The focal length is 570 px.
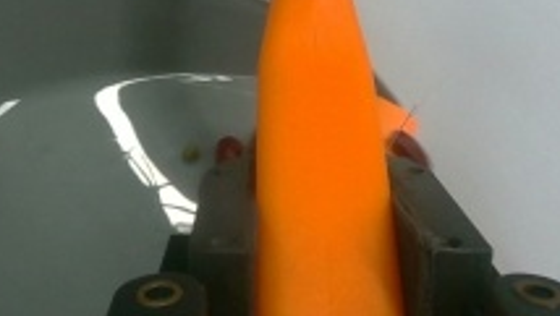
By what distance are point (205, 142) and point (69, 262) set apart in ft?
0.18

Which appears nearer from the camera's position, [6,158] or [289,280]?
[289,280]

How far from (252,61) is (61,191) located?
3.01 inches

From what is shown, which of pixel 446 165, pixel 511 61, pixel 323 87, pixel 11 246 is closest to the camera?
pixel 323 87

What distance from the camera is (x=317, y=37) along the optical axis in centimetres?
11.8

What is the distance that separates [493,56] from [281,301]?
16.1cm

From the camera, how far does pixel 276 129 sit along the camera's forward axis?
0.10 m

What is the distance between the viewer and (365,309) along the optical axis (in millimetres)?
80

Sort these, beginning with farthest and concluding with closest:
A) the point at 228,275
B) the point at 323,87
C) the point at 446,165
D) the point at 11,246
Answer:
the point at 446,165, the point at 11,246, the point at 323,87, the point at 228,275

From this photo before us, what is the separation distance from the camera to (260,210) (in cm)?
9.2

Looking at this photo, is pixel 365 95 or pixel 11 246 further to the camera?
pixel 11 246

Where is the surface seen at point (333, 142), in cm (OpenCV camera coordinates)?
(0.9, -0.3, 9.6)

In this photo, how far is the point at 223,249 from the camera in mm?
77

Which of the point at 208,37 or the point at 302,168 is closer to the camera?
the point at 302,168

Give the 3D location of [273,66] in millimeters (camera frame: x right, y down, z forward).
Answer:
(-1, -18, 115)

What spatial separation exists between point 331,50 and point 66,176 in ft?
0.33

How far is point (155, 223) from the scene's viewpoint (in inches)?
6.62

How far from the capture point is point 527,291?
0.07m

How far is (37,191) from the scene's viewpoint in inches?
6.69

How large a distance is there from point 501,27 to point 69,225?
0.17m

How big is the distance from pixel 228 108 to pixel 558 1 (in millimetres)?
140

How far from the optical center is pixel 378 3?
219 mm

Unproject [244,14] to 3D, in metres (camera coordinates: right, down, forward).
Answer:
(-0.012, -0.049, 0.194)
